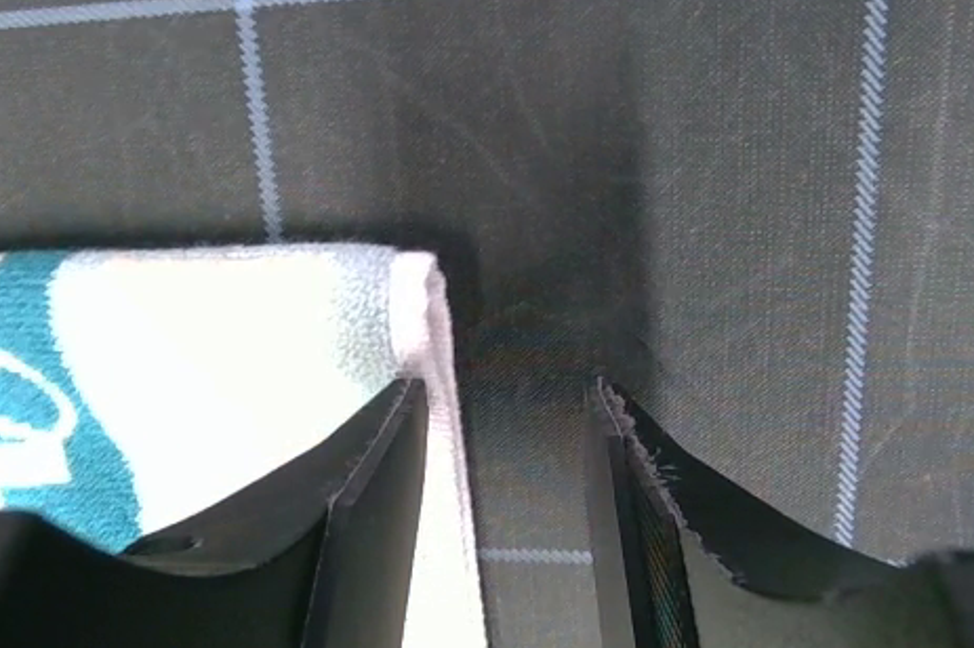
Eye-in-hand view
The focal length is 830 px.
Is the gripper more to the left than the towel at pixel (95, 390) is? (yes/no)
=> no
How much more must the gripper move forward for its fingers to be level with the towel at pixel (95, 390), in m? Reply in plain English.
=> The fingertips would come level with the towel at pixel (95, 390) after a forward move of 0.009 m.
